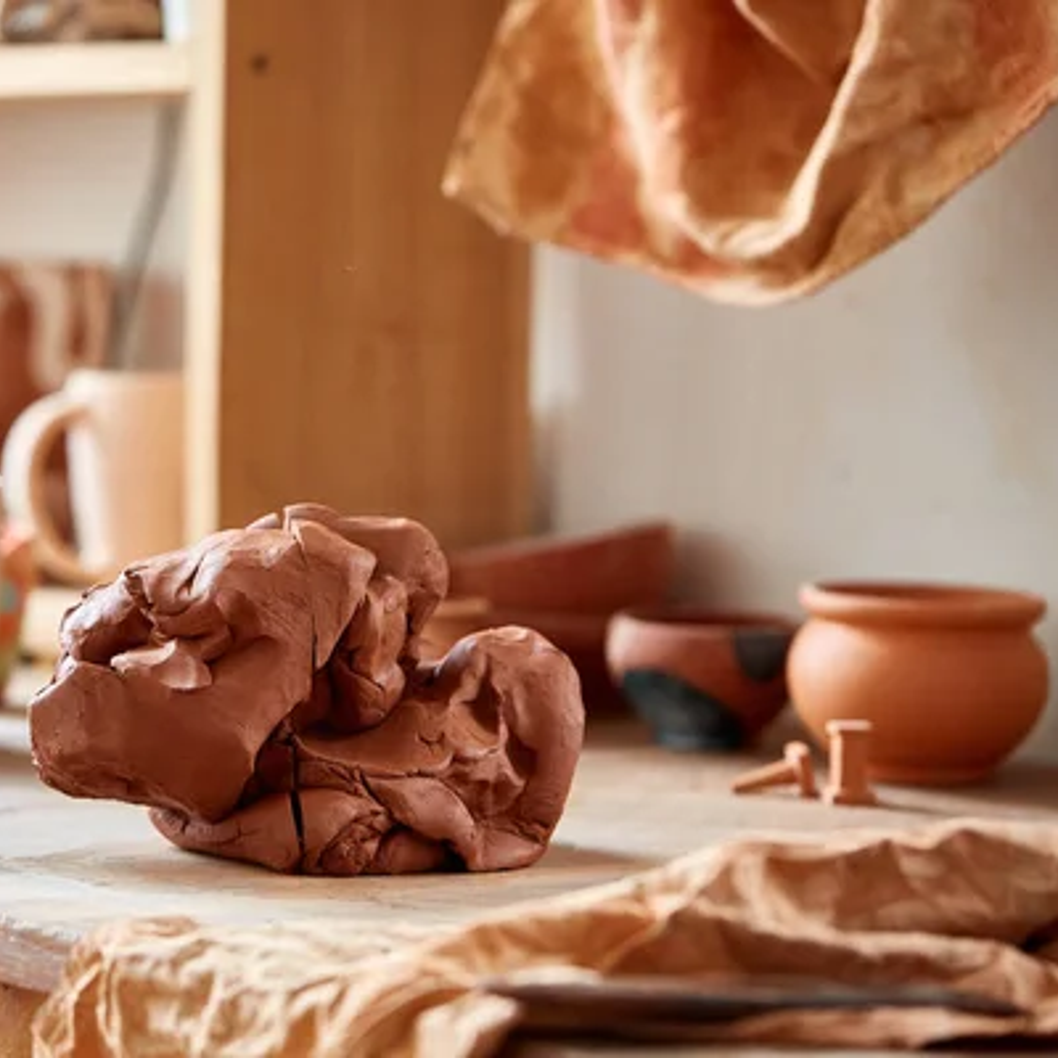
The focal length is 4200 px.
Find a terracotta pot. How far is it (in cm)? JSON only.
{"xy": [921, 675], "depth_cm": 165.5}
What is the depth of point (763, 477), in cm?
188.7
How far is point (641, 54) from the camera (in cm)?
172.6
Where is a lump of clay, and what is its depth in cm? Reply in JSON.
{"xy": [310, 707], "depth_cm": 148.3}
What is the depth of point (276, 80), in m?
1.863
